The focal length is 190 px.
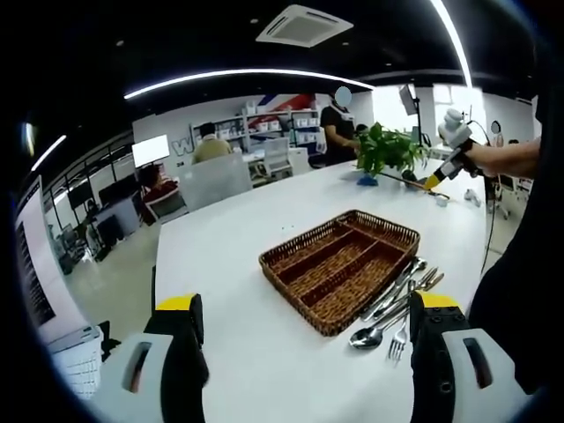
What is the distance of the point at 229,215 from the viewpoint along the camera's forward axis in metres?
0.814

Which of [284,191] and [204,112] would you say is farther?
[204,112]

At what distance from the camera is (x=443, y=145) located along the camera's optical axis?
3.096 metres

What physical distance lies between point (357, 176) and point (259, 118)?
168.16 inches

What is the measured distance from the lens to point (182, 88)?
3069mm

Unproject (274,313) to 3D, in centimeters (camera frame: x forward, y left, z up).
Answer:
(33.2, 4.7, -19.2)

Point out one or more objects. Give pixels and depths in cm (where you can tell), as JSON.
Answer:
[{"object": "wicker tray", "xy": [339, 264]}, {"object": "white worktop", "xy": [264, 352], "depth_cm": 24.7}]

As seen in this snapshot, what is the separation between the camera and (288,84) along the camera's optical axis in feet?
14.243

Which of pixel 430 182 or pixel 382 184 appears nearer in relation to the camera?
pixel 430 182

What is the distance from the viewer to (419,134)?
5.571ft

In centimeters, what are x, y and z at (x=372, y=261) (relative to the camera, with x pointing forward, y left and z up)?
(42.3, -18.2, -11.0)

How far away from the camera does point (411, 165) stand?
0.739 meters

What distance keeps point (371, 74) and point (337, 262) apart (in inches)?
219.79

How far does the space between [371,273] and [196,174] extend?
1086mm

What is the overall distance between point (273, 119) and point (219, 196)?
4.275 metres

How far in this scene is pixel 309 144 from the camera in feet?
16.100

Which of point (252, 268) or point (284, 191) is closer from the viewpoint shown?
point (252, 268)

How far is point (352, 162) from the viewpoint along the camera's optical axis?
1.569 metres
